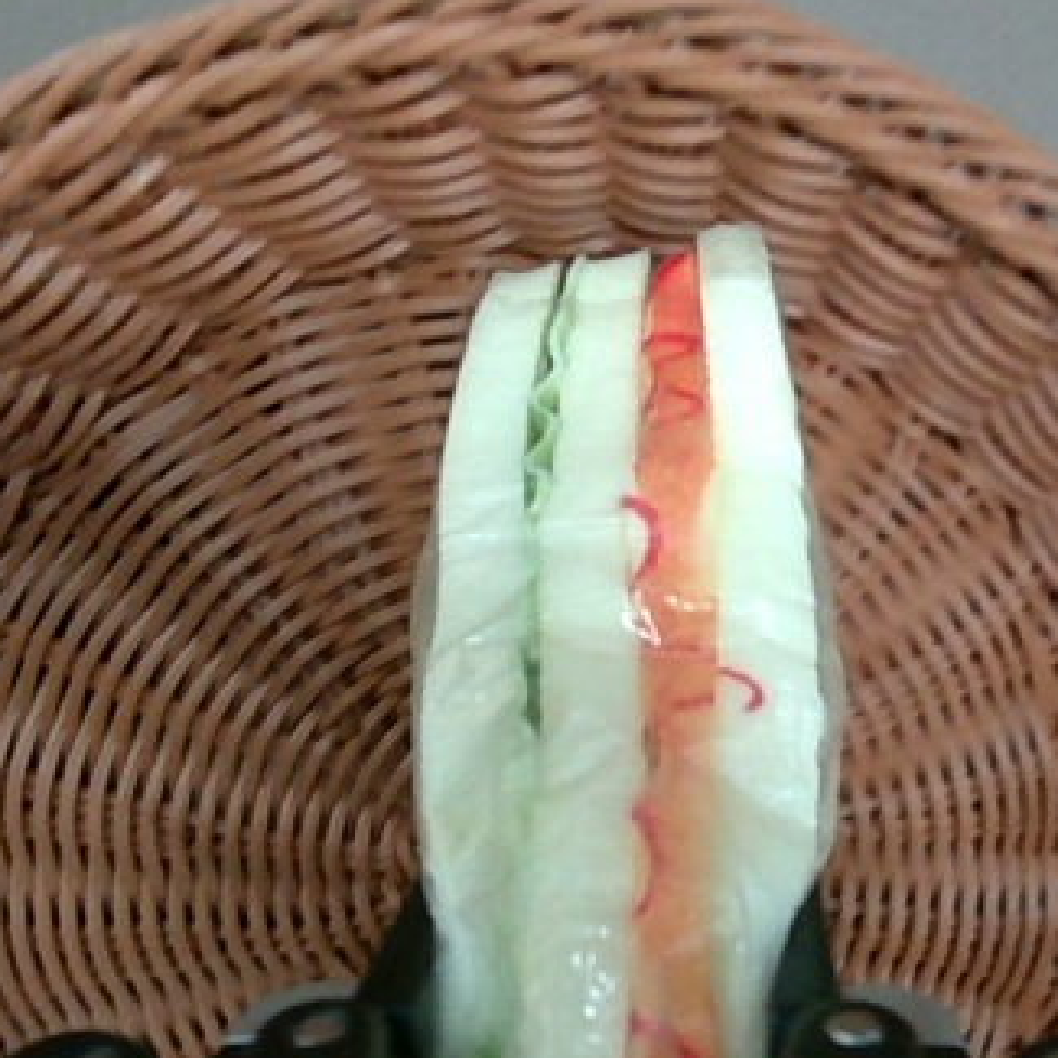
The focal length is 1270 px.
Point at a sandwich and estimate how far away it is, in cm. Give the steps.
Pixel: (633, 704)
Endpoints: (416, 754), (836, 760)
Size in the image = √((836 - 416)² + (760 - 754)²) = 420 px
Real size ≈ 4.7 cm
Depth = focal length × real size / size in the image = 1270 × 4.7 / 420 = 14.2 cm
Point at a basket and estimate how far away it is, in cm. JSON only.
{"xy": [63, 610], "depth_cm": 22.8}
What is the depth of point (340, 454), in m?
0.228
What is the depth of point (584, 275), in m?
0.169
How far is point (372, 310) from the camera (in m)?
0.225
